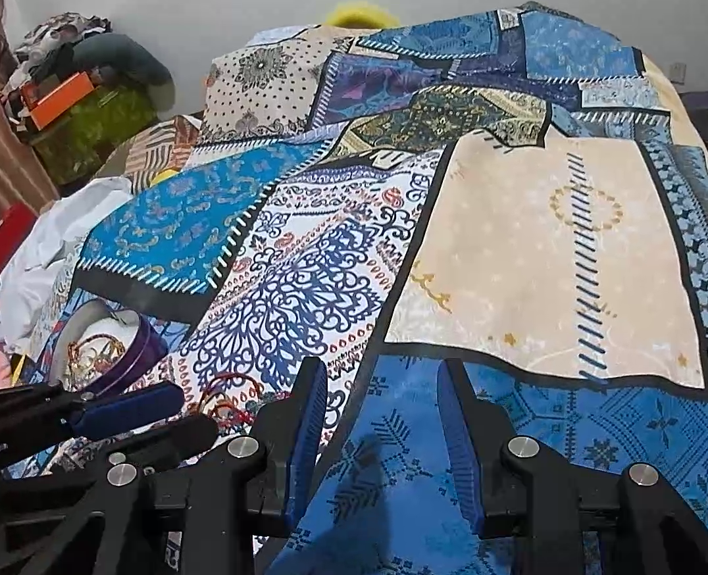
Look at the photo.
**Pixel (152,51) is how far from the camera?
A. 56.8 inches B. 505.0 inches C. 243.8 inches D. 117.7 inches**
A. 56.8 inches

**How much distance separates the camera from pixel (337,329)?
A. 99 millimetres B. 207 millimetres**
B. 207 millimetres

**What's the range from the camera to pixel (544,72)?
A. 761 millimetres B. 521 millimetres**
B. 521 millimetres

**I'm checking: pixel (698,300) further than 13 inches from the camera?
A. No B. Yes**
A. No

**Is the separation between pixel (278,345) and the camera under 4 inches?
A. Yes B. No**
B. No

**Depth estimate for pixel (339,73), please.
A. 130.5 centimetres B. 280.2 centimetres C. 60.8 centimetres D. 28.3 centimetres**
C. 60.8 centimetres

